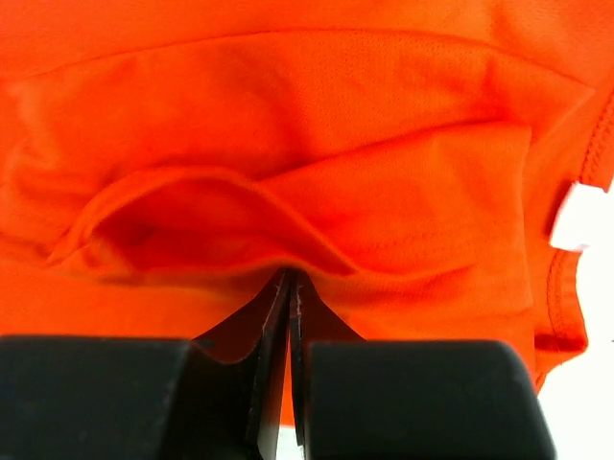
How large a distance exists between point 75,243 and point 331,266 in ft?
0.293

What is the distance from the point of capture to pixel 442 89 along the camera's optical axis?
0.121m

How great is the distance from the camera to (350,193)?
0.129m

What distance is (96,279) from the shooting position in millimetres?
139

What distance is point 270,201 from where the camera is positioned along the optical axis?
12.7 centimetres

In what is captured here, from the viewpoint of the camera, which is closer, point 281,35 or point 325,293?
point 281,35

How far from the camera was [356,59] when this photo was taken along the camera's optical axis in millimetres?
116

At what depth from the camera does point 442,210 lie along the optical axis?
0.435ft

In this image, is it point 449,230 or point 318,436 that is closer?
point 318,436

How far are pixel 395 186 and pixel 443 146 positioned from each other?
0.020 metres

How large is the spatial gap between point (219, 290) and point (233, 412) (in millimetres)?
96

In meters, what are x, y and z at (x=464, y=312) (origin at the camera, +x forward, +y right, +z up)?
(0.139, 0.059, -0.029)

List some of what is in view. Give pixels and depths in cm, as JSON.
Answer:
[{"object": "shirt", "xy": [288, 105], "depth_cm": 12.1}, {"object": "white label", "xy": [580, 216], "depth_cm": 14.4}]

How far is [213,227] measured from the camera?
134 millimetres

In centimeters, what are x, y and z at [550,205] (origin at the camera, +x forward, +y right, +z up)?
(14.4, 9.4, 1.2)

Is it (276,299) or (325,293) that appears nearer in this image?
(276,299)

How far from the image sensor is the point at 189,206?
0.423 feet
